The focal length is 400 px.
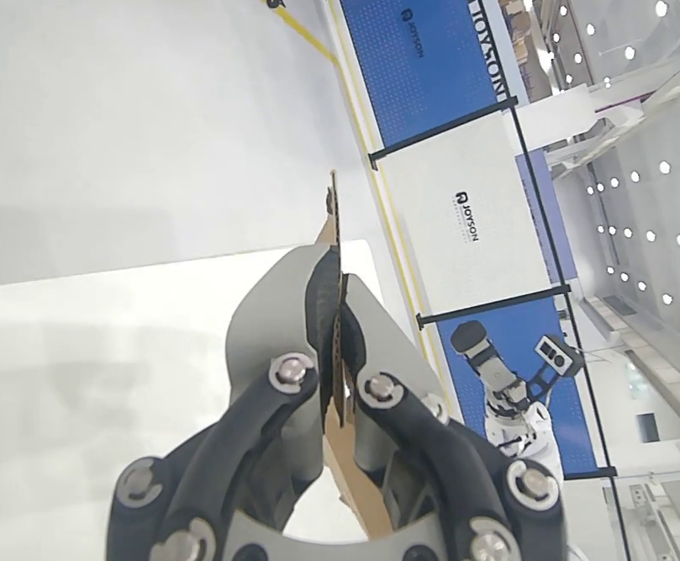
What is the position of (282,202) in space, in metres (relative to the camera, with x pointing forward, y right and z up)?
(1.878, -0.266, 0.364)

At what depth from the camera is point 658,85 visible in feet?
14.136

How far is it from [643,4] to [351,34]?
149.00 inches

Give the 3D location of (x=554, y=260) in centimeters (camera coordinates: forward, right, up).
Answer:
(287.6, 155.0, 14.6)

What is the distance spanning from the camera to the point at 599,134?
5.282 metres

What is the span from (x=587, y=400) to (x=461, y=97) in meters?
2.434

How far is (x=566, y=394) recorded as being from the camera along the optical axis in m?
2.931

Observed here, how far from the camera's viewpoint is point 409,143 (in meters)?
3.256

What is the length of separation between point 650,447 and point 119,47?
6668 mm

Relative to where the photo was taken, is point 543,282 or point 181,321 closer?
point 181,321

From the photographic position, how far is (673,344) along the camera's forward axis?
582.3 cm

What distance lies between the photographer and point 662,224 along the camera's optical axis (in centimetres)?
581.9

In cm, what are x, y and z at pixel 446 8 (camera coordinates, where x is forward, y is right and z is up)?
(296.7, 80.6, 204.9)

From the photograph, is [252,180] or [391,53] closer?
[252,180]

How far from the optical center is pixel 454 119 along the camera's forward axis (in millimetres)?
3073

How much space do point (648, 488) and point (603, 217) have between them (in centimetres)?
413.2

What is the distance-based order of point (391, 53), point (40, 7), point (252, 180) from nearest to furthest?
point (40, 7) → point (252, 180) → point (391, 53)

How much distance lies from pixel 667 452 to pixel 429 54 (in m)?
5.558

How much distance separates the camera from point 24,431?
0.233 m

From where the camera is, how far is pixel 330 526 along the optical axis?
51.7 cm

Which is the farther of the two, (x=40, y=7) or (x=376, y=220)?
(x=376, y=220)

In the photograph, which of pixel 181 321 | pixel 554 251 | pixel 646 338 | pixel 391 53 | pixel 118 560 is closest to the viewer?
pixel 118 560

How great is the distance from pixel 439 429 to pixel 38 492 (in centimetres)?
26.9
